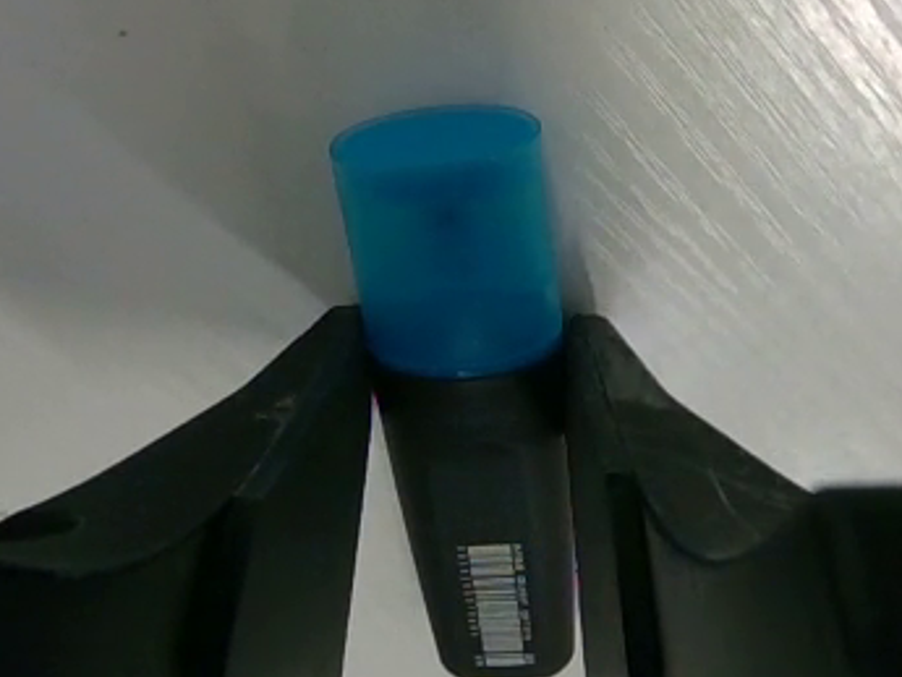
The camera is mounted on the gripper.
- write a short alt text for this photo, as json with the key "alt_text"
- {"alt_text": "a black container with a see-through blue cap between two dark gripper fingers, over a pale grey surface"}
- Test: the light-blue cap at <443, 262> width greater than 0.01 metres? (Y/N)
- Y
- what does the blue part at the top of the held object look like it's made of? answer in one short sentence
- it looks like translucent plastic.
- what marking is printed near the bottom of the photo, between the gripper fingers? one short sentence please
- there's a white barcode printed there.
